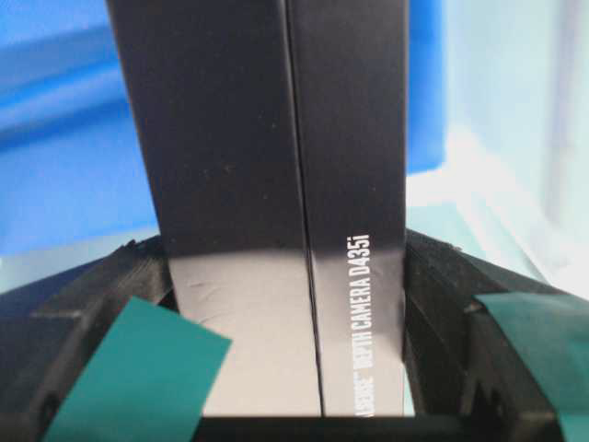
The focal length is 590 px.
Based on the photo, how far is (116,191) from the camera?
0.946ft

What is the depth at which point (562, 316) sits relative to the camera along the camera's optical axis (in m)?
0.09

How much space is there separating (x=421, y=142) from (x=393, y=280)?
6.29 inches

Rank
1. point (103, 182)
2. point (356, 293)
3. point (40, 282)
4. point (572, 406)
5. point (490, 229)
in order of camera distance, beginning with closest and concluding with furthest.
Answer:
1. point (572, 406)
2. point (40, 282)
3. point (356, 293)
4. point (490, 229)
5. point (103, 182)

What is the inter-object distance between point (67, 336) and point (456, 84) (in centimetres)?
21.6

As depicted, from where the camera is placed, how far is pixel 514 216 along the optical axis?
0.737ft

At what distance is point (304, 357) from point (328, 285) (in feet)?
0.07

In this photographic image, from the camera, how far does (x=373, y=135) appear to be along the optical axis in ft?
0.39

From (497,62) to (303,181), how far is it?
160 millimetres

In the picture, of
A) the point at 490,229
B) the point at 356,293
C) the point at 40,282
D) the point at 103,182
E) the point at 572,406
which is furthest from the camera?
the point at 103,182

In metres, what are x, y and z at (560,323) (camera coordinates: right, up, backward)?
(0.043, -0.017, -0.091)

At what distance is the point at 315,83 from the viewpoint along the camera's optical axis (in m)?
0.11

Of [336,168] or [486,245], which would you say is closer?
[336,168]

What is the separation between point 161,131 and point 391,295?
0.06 metres

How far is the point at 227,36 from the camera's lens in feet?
0.35

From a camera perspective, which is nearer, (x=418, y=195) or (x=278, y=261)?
(x=278, y=261)

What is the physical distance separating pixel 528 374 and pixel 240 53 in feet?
0.24

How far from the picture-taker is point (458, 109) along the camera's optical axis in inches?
10.41

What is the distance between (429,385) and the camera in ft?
0.42

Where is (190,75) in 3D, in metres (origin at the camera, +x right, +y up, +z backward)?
(-0.018, 0.027, -0.110)

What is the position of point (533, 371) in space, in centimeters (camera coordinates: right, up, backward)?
(3.8, -2.3, -8.8)

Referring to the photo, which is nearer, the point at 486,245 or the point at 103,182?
the point at 486,245

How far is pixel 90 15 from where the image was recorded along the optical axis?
0.25m
